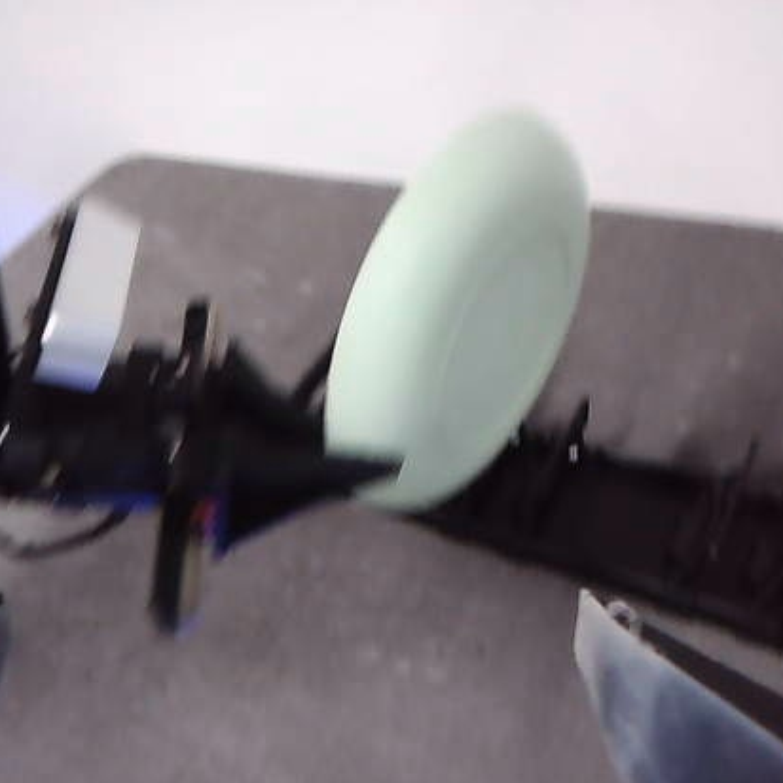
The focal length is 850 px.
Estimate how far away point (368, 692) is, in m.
0.60
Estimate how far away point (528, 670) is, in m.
0.58
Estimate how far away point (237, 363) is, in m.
0.39
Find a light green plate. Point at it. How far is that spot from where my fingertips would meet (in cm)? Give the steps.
Where the fingertips would meet: pixel (310, 617), depth: about 13.4 cm
Light green plate: pixel (461, 302), depth: about 38.5 cm
Ahead = object depth - fingertip depth = 38.5 - 13.4 = 25.1 cm
Right of the fingertips: about 6.8 cm
Down from the fingertips: about -9.3 cm
Total distance = sqrt(ahead^2 + right^2 + down^2) = sqrt(25.1^2 + 6.8^2 + (-9.3)^2) = 27.6 cm
